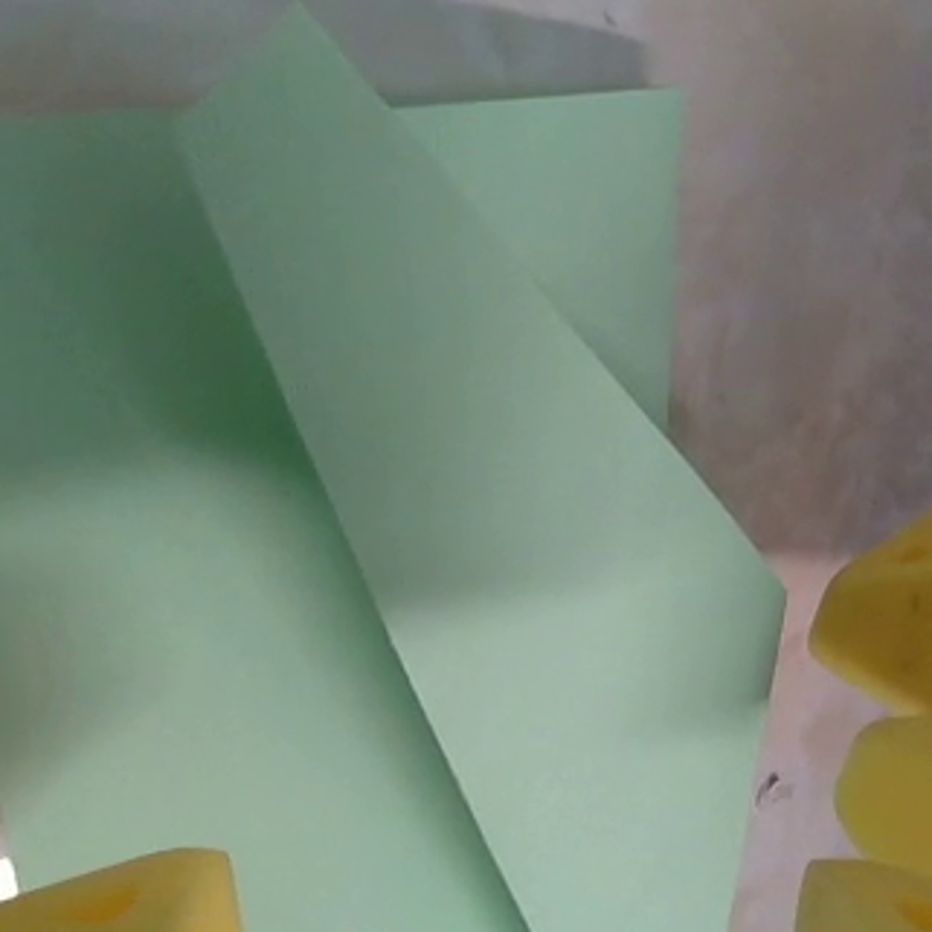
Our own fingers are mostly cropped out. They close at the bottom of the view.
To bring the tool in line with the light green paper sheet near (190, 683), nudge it left.
